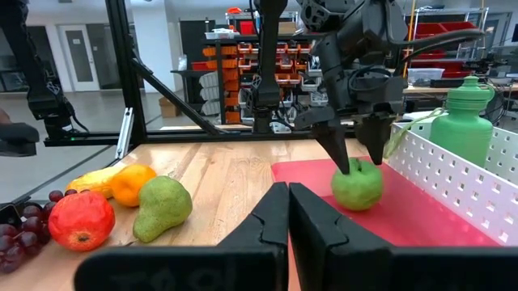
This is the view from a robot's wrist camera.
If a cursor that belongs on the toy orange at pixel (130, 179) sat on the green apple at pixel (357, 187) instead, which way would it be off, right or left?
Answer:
right
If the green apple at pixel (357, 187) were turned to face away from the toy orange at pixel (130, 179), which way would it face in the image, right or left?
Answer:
right
